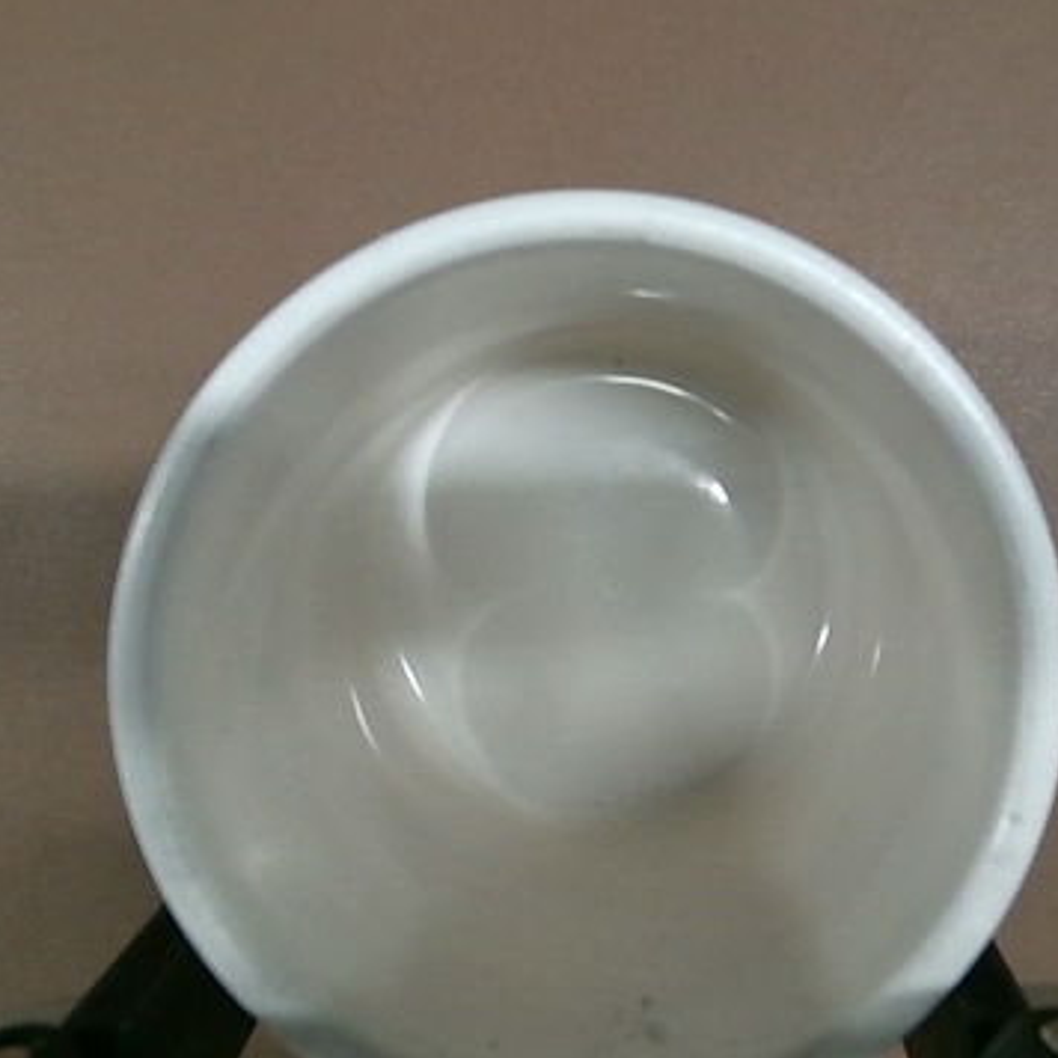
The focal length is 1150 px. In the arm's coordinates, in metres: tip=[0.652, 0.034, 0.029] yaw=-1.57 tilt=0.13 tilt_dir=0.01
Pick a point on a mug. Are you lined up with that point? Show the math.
Mug: pixel (583, 676)
Spot straight below the gripper: (573, 886)
Gap right in the picture: about 0.001 m
Gap up in the picture: about 0.026 m
Picture right, in the arm's axes = (cos(yaw), sin(yaw)) = (cos(-1.57), sin(-1.57)) = (0.001, -1.000)
Picture up, in the arm's axes = (-sin(yaw), cos(yaw)) = (1.000, 0.001)
Move = gap right * picture right + gap up * picture up = 0.001 * (0.001, -1.000) + 0.026 * (1.000, 0.001) = (0.026, -0.001) m
New position = tip + move = (0.652, 0.034) + (0.026, -0.001) = (0.678, 0.033) m
Length of the move = sqrt(0.026^2 + (-0.001)^2) = 0.026 m
Lined up (within 0.02 m)? 0.026 >= 0.02, so no
